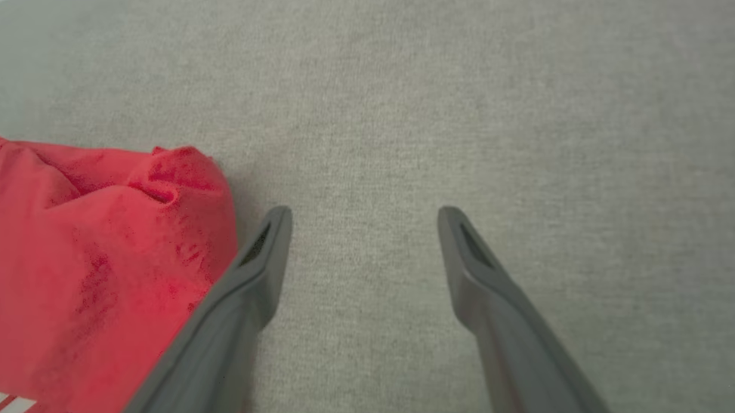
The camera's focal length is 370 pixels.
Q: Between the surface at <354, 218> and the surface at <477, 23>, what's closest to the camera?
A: the surface at <354, 218>
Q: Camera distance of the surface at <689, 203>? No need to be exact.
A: roughly 15 centimeters
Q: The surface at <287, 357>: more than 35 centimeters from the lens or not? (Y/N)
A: N
